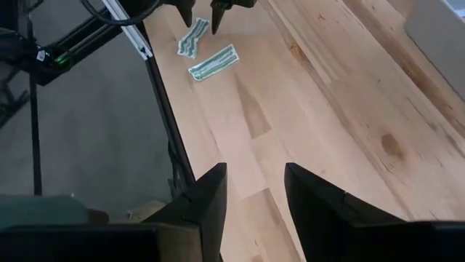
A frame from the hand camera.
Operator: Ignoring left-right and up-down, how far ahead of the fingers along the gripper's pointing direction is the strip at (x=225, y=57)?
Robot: 0.313 m
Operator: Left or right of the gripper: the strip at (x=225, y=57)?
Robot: left
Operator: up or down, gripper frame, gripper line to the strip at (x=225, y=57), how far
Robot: up: 0.032 m
